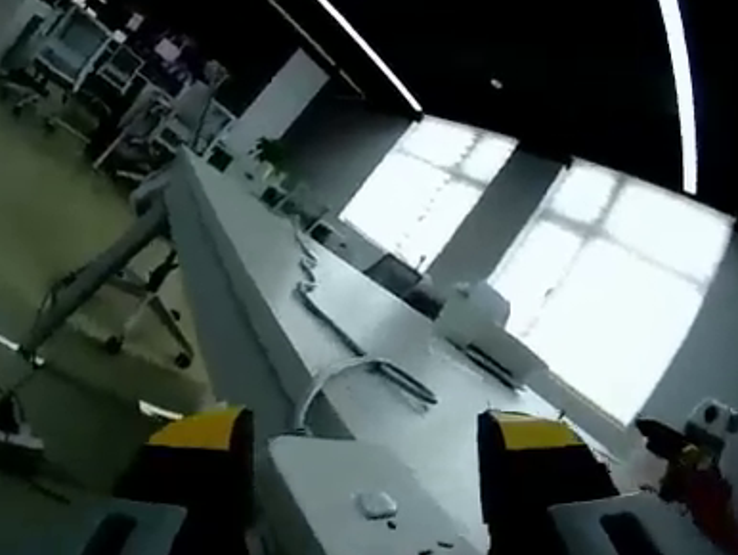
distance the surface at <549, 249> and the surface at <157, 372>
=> ~2.79 m
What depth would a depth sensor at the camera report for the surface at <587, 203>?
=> ~2.87 m
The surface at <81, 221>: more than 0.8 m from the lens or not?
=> Yes
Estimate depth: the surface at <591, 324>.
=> ~2.53 m
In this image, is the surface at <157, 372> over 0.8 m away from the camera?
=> Yes
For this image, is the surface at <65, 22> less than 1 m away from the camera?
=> No
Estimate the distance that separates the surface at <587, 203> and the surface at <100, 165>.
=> ~3.96 m
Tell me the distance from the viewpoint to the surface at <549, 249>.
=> ~2.95 m
